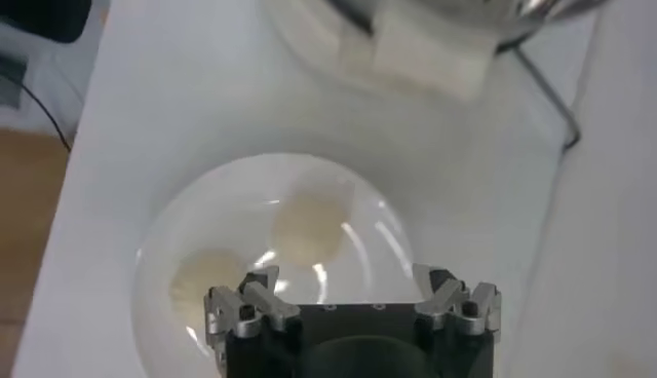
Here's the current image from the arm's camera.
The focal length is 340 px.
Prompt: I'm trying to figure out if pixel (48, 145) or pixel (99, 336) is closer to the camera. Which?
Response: pixel (99, 336)

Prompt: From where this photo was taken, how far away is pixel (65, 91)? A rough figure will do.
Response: 30 inches

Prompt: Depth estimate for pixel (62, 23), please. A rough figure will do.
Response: 29 inches

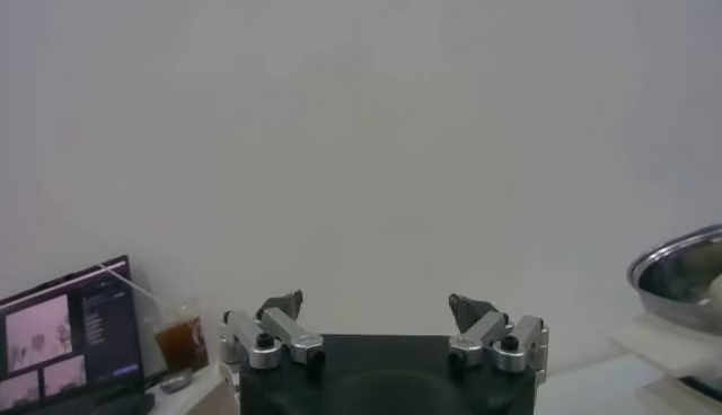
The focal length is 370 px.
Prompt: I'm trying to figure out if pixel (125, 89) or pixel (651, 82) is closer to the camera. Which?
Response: pixel (651, 82)

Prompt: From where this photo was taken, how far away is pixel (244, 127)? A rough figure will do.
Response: 28 inches

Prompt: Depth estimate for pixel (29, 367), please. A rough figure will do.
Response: 30 inches

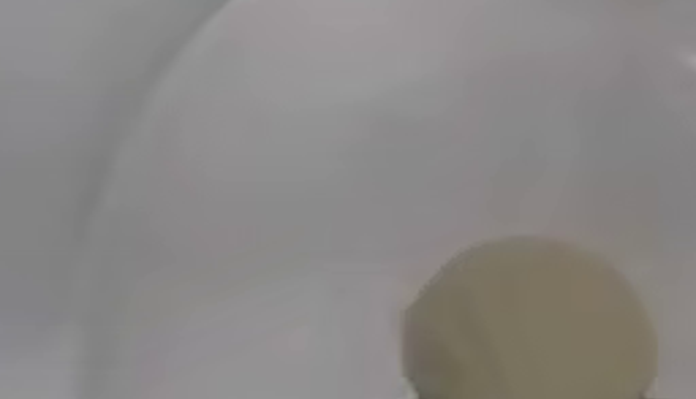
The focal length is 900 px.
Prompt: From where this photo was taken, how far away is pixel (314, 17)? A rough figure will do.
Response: 12 inches

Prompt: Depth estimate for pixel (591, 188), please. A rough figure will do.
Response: 12 inches

